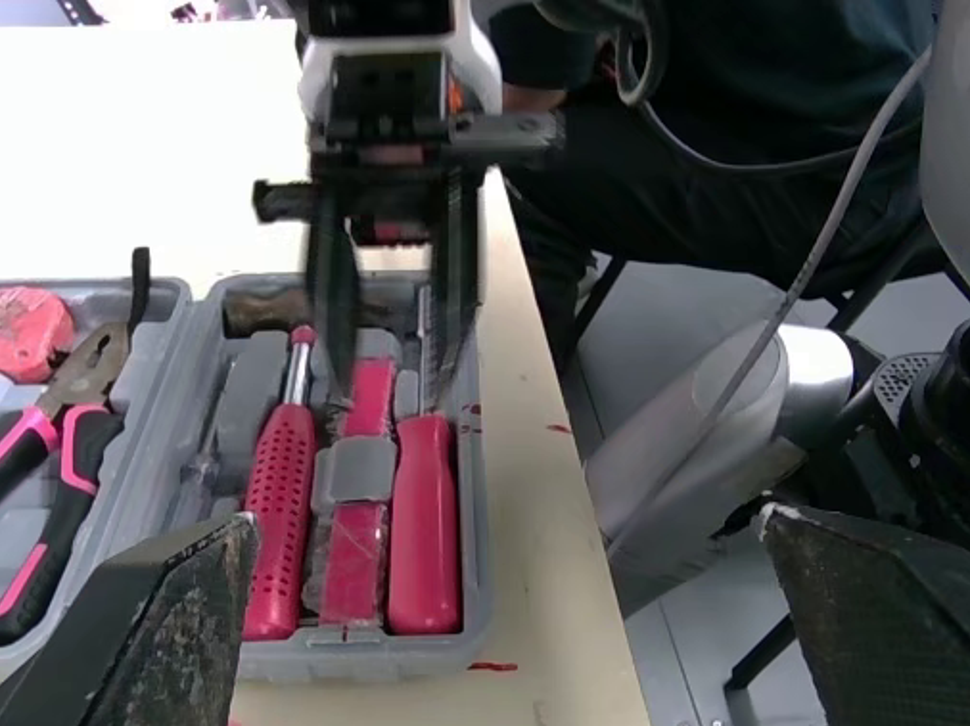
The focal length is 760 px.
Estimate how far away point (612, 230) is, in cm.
86.1
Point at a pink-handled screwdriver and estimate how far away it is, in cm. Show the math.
Location: (280, 479)
Opposite edges: (249, 481), (308, 487)
Apparent size = sqrt((308 - 249)**2 + (487 - 481)**2) = 59 px
True size ~ 1.9 cm
Depth = focal length * true size / apparent size = 760 * 1.9 / 59 = 24.5 cm
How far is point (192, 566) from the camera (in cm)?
7.9
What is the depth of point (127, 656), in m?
0.064
